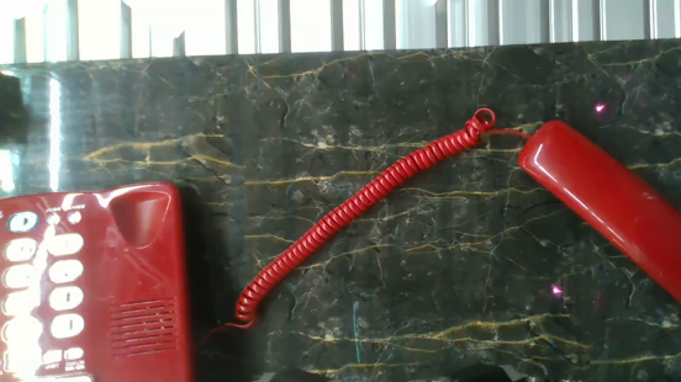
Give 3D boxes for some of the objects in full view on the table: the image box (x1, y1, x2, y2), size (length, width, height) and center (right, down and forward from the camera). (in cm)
1. red coiled cord: [222, 108, 528, 329]; [25.4, 3.8, 2.1]; [2.0, 1.9, 41.7] cm

